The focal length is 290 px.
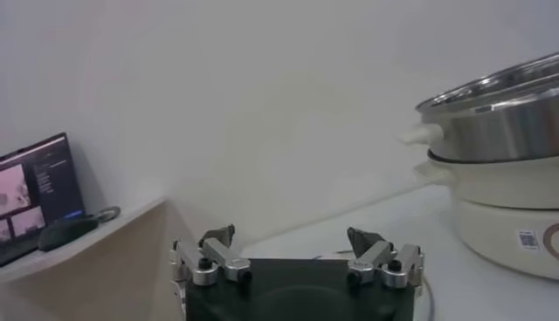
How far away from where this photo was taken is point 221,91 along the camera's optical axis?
28.67 inches

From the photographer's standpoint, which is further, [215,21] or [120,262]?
[120,262]

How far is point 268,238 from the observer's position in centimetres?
76.0

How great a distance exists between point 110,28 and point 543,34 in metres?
1.024

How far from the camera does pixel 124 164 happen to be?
0.798 meters

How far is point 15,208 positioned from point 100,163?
26.1cm

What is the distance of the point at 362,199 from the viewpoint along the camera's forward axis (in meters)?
0.733

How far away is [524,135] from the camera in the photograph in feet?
0.926

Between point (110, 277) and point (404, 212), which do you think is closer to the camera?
point (404, 212)

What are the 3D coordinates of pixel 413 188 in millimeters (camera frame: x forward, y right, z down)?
(709, 331, 58)

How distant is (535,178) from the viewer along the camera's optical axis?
286 millimetres

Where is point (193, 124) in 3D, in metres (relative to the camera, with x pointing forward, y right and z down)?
(0.753, -0.225, -0.107)

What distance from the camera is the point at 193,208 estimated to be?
0.796 m

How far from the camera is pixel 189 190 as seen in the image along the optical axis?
2.585 ft

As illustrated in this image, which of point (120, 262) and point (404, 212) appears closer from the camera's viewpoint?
point (404, 212)

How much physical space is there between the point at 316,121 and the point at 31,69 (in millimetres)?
786

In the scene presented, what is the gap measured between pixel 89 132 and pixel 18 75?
245mm

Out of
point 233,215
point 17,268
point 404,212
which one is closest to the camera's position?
point 17,268

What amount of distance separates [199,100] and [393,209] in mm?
540

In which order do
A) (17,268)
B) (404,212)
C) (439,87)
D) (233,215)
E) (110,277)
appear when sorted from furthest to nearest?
(110,277), (233,215), (439,87), (404,212), (17,268)

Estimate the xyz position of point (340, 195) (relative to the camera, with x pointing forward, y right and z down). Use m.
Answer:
(0.740, 0.155, 0.078)

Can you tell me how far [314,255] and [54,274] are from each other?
0.842 metres

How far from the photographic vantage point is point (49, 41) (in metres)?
0.757
